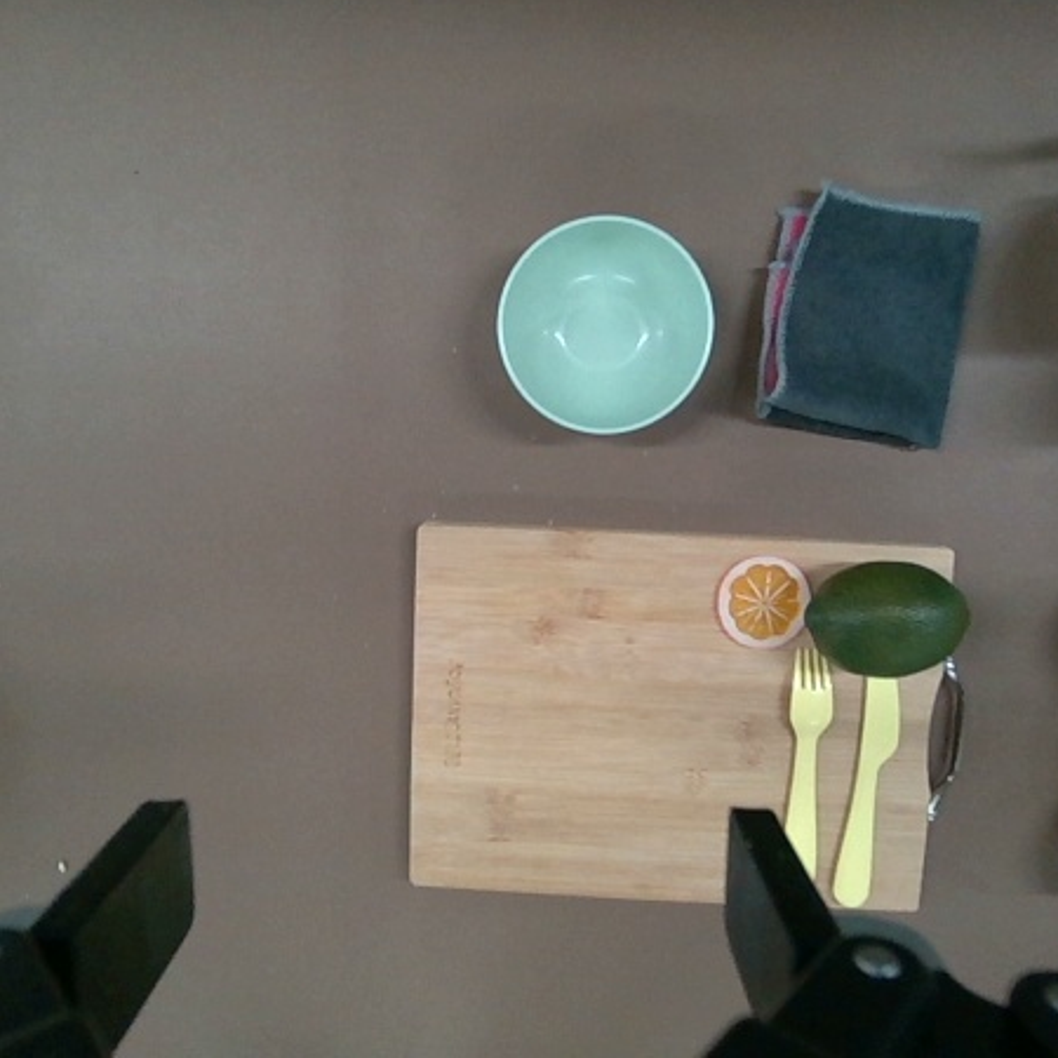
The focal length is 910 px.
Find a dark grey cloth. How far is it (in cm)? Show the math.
Location: (864, 327)
Edges: (770, 299), (958, 334)
Size in the image = sqrt((958 - 770)^2 + (334 - 299)^2) = 191 px
Actual size: about 11.3 cm
Depth = focal length * actual size / size in the image = 910 * 11.3 / 191 = 53.8 cm
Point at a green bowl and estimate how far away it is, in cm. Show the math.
Location: (607, 316)
Edges: (497, 325), (713, 325)
Size in the image = 713 - 497 = 216 px
Actual size: about 12.4 cm
Depth = focal length * actual size / size in the image = 910 * 12.4 / 216 = 52.2 cm
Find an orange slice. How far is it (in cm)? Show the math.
Location: (765, 593)
Edges: (764, 556), (764, 647)
Size in the image = 647 - 556 = 91 px
Actual size: about 5.7 cm
Depth = focal length * actual size / size in the image = 910 * 5.7 / 91 = 57.0 cm
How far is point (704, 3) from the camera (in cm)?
53.8
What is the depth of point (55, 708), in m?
0.603
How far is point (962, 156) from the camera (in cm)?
54.1
